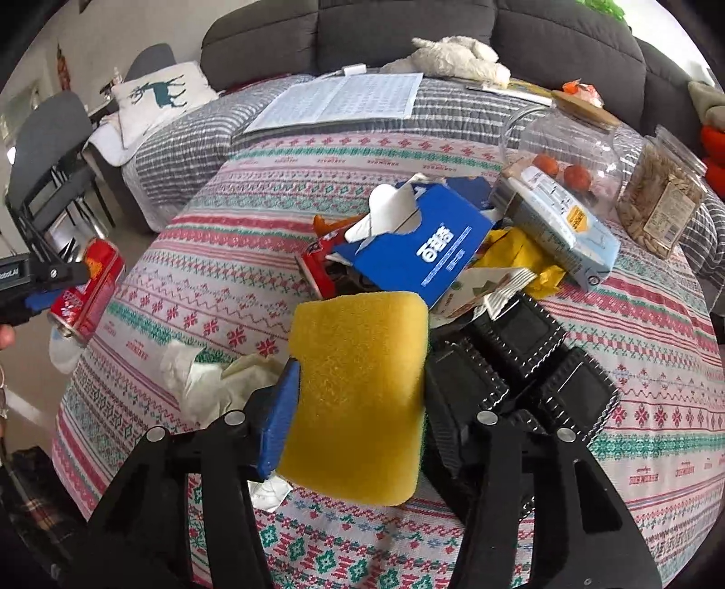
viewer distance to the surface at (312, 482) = 9.9 cm.
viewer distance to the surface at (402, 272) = 14.8 cm.
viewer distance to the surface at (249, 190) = 32.2 cm.
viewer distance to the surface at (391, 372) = 9.8 cm.
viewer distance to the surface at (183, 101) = 63.3 cm.
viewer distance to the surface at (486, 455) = 6.0 cm.
